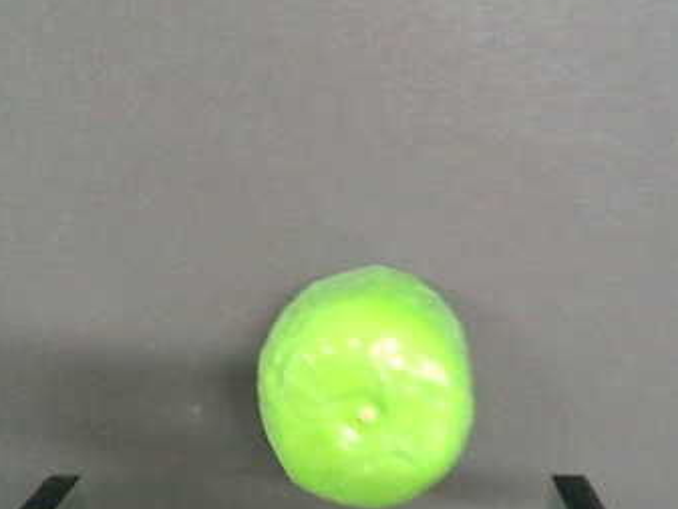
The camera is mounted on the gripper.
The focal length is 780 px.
Input: From where this photo was taken, how far away is the point at 660,45? Use a full sentence.
Output: Measured from the camera, the point at 660,45 is 28.3 centimeters away.
Input: I need to know if the point at 598,491 is closer than 62 centimeters to the camera. Return a boolean.
Output: true
Input: So is the point at 630,407 further from the camera than 50 centimeters, would you say? Return a boolean.
Output: false
Input: Range to the point at 81,103? Use a full sentence.
Output: From the lens, the point at 81,103 is about 28.7 centimeters away.
Input: What depth does the camera see the point at 656,314 at? Use a full sentence.
Output: The point at 656,314 appears at a camera distance of 29.2 centimeters.
Input: What's the camera's distance to the point at 252,262? Use a full sentence.
Output: The range from the camera to the point at 252,262 is 29.2 centimeters.
Input: camera to the point at 274,53 distance pls
Use a full sentence.
Output: Relative to the camera, the point at 274,53 sits at a depth of 28.5 centimeters.
